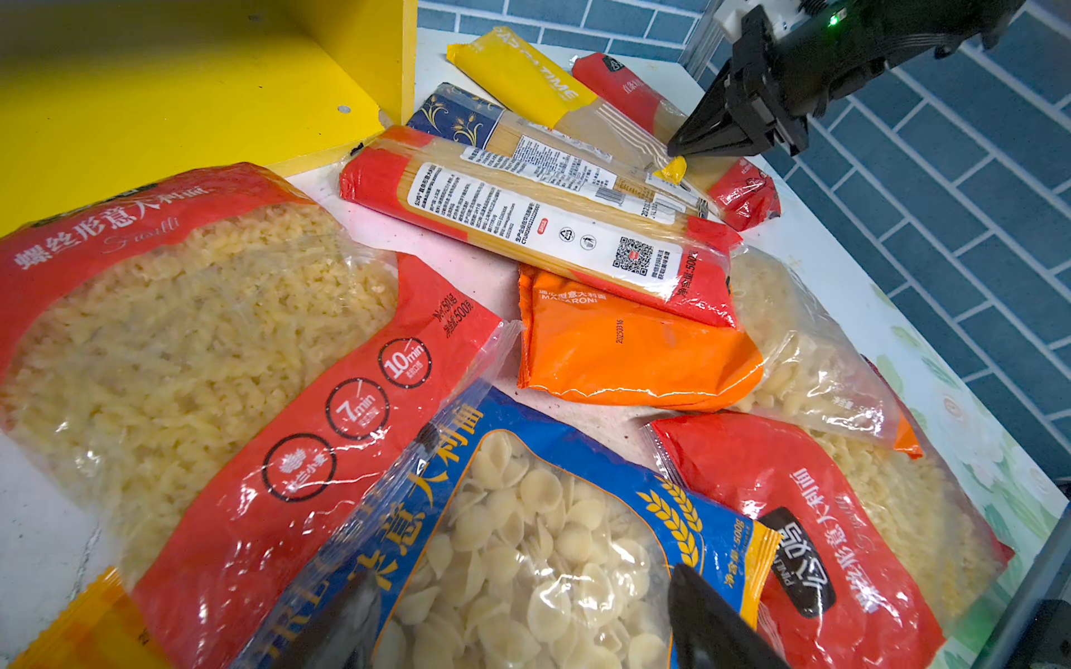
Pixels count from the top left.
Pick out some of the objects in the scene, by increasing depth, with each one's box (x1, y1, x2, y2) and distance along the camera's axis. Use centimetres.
- red spaghetti package: [0, 164, 515, 669], 15.0 cm
- dark blue spaghetti package: [243, 389, 780, 669], 16.8 cm
- red spaghetti package: [647, 412, 1009, 669], 21.8 cm
- orange macaroni bag: [518, 265, 763, 411], 22.8 cm
- yellow box: [0, 0, 416, 236], 24.8 cm
- red spaghetti package: [340, 126, 736, 327], 25.9 cm
- red spaghetti package: [572, 53, 781, 230], 41.1 cm

